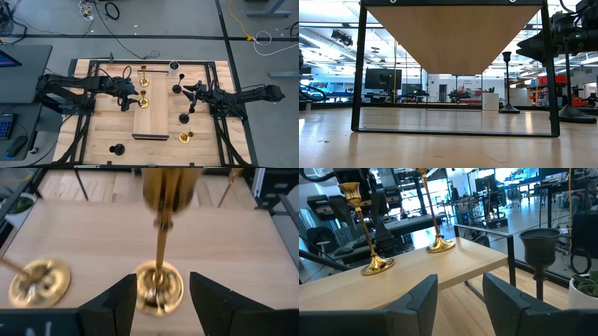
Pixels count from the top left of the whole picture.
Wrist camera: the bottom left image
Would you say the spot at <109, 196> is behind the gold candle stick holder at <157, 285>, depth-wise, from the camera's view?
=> yes
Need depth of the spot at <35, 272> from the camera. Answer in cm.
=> approximately 16.6 centimetres
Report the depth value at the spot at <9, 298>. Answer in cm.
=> approximately 16.9 centimetres
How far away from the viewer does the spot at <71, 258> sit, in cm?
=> approximately 19.8 centimetres
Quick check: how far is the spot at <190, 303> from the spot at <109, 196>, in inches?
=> approximately 16.5 inches
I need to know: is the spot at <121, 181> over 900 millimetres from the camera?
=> no
